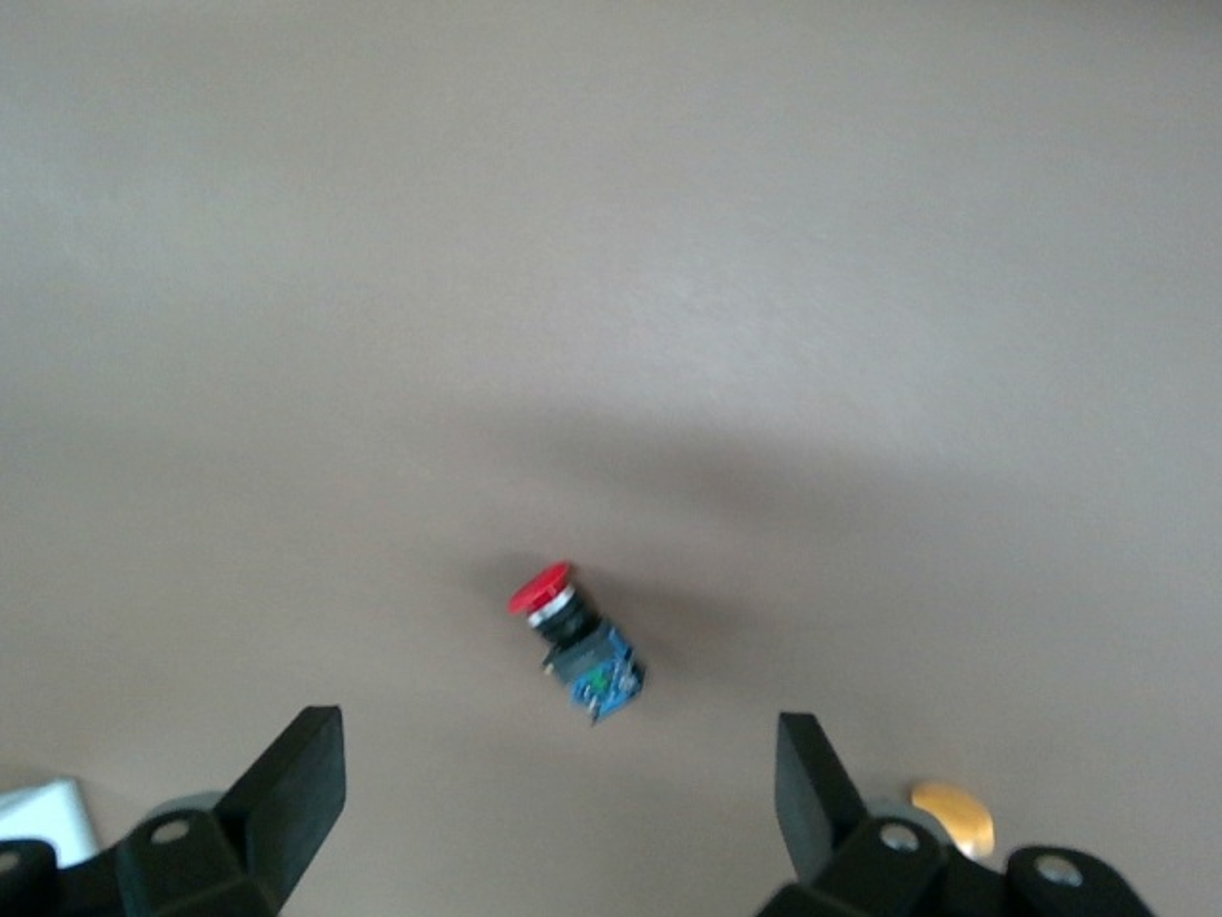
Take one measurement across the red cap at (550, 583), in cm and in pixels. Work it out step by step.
Real size ≈ 4.0 cm
Opposite edges: (511, 613), (572, 567)
Size in pixels = √((572 − 511)² + (613 − 567)²) = 76 px
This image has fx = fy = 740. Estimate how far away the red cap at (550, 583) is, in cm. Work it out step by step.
Distance from the camera = focal length × real size / size in pixels = 740 × 4.0 / 76 = 38.9 cm
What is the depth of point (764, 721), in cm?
39.5
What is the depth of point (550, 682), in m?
0.413
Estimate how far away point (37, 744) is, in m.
0.475
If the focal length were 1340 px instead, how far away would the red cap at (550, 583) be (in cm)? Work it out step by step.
Distance from the camera = focal length × real size / size in pixels = 1340 × 4.0 / 76 = 70.5 cm
